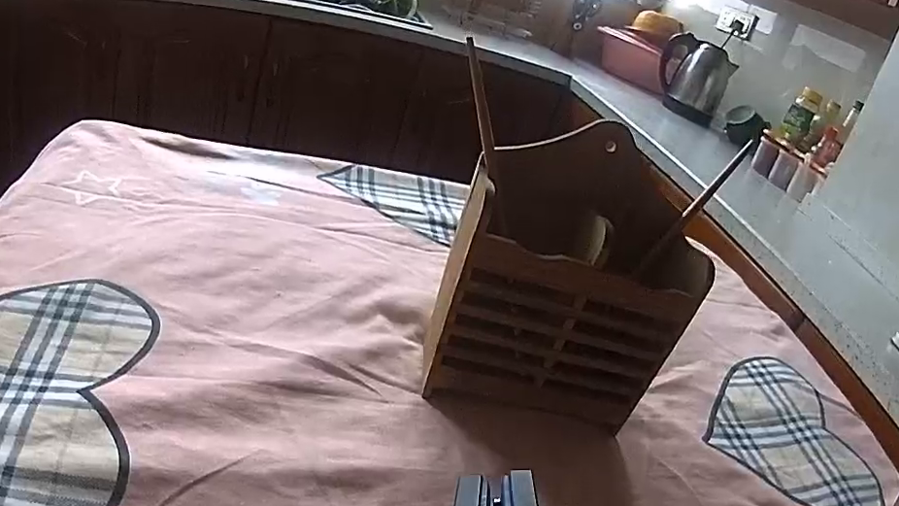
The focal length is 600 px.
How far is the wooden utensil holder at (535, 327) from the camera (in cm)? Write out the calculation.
Actual span ≈ 19.0 cm
Edge pixels: (540, 409), (621, 123)
Span in pixels = √((621 - 540)² + (409 - 123)²) = 297 px
Depth = focal length × actual span / span in pixels = 600 × 19.0 / 297 = 38.4 cm
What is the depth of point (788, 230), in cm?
86.5
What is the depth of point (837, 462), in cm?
45.4
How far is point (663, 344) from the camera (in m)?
0.366
